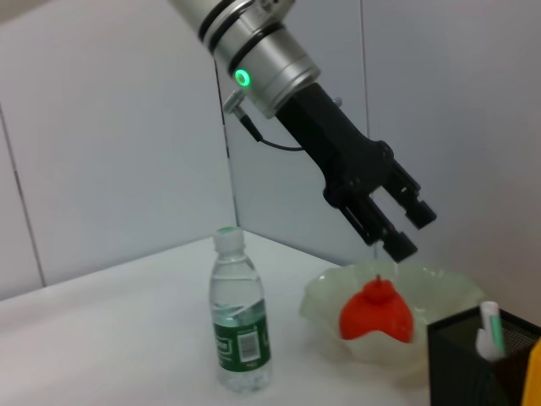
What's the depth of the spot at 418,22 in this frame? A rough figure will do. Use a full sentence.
The spot at 418,22 is at a depth of 65 cm.
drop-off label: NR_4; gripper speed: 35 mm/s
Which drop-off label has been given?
The label is NR_4.
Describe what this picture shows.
A robot arm with a black gripper reaches over a white table that holds a plastic bottle, a pale scalloped dish with a red object, and a black box with items in it.
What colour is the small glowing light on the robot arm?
The light is green.
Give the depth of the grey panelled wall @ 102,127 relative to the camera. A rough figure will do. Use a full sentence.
The grey panelled wall @ 102,127 has a depth from the camera of 94 cm.
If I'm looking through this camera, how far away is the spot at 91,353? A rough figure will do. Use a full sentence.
The distance from the camera to the spot at 91,353 is 68 cm.
